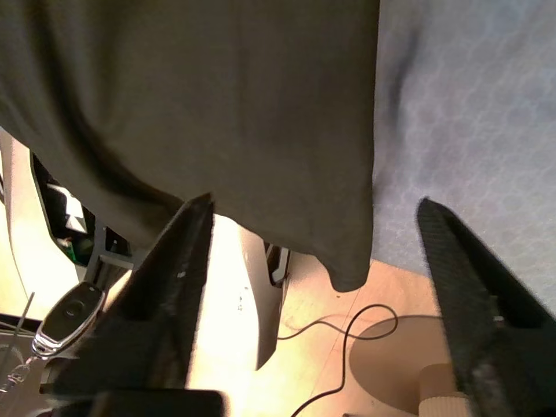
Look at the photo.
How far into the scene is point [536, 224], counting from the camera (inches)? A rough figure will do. 5 inches
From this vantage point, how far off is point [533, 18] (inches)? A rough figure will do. 4 inches
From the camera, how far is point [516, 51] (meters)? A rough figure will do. 0.10 meters
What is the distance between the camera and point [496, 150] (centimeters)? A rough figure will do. 12 centimeters
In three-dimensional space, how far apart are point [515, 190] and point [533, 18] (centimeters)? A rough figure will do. 6 centimeters
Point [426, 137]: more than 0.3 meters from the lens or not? no
